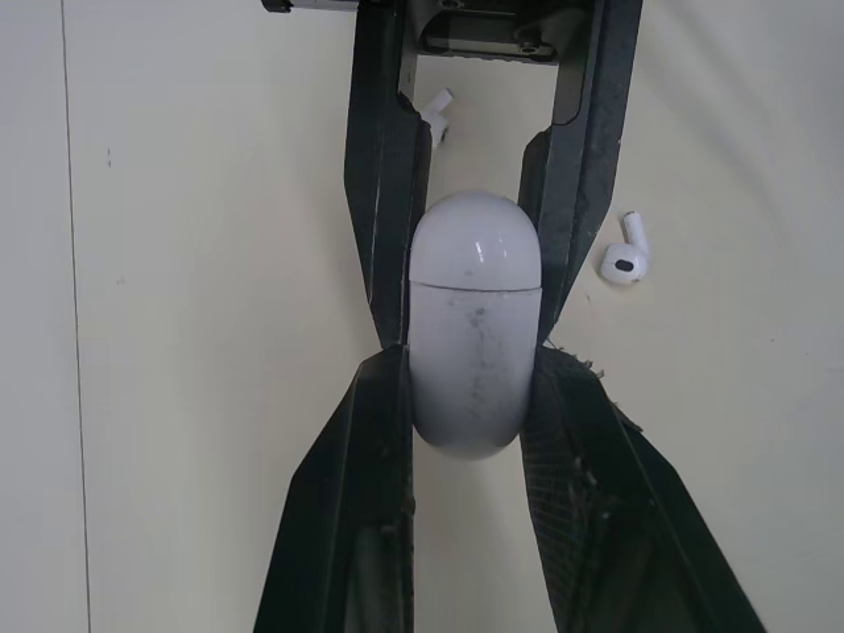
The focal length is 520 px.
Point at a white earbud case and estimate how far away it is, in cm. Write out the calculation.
Pixel: (474, 336)
Edges: (471, 458), (477, 192)
Size in the image = √((477 − 471)² + (458 − 192)²) = 266 px
True size ≈ 4.3 cm
Distance = focal length × true size ÷ size in the image = 520 × 4.3 ÷ 266 = 8.4 cm
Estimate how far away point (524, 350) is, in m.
0.081
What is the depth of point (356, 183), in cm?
9.8
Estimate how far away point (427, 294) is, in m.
0.080
